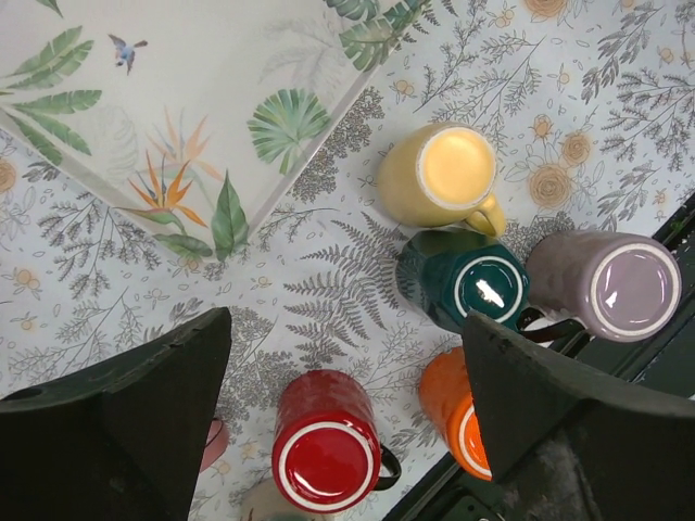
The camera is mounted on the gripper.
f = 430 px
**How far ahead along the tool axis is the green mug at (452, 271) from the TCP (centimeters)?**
9.6 cm

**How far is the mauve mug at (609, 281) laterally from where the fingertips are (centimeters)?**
Right by 19.5 cm

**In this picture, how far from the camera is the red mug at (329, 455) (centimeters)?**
30.9 cm

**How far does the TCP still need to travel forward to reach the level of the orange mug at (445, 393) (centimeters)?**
6.2 cm

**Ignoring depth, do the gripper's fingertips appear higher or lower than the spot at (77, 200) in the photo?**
Lower

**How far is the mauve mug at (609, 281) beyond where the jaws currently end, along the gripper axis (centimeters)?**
11.2 cm

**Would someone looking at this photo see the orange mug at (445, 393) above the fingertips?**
No

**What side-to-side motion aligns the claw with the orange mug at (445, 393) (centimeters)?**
Right by 8.0 cm

